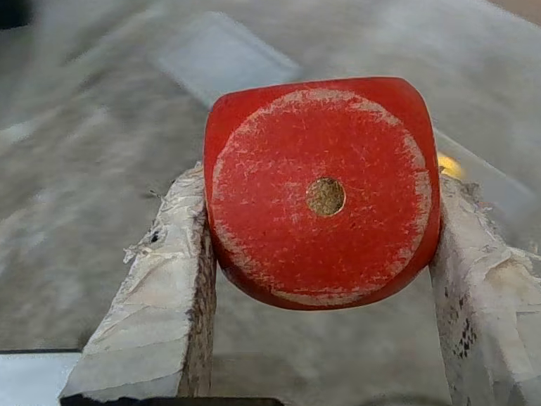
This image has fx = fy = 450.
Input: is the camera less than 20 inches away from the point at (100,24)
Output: nope
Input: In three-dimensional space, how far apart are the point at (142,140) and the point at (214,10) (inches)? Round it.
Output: 15 inches
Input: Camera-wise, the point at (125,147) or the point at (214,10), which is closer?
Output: the point at (125,147)
